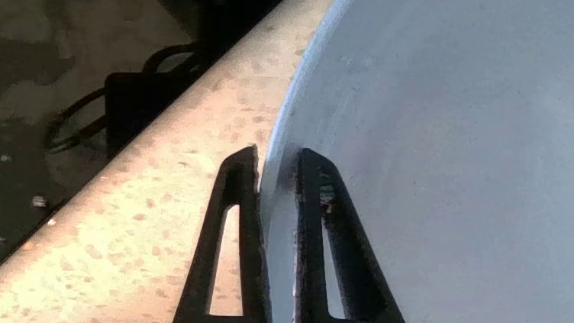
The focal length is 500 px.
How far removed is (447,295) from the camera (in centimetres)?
16.1

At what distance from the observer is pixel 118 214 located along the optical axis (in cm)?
13.8

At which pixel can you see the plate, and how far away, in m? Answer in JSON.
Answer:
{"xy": [496, 175], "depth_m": 0.153}

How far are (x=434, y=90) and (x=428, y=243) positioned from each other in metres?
0.046

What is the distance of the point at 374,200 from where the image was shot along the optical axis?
0.488 feet

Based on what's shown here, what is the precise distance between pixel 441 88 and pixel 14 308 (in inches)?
5.58

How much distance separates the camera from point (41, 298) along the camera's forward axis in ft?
0.467

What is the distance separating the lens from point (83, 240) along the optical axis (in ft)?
0.455

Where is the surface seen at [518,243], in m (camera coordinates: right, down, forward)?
(0.070, 0.025, 0.160)

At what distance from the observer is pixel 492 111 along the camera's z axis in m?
0.147

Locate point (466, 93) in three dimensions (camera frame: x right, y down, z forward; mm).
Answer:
(48, -18, 145)

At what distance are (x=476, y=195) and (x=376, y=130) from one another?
3.7 cm

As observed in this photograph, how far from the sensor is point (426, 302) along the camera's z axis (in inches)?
6.28

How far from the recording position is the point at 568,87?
0.485 ft

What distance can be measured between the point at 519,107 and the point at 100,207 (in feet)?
0.396
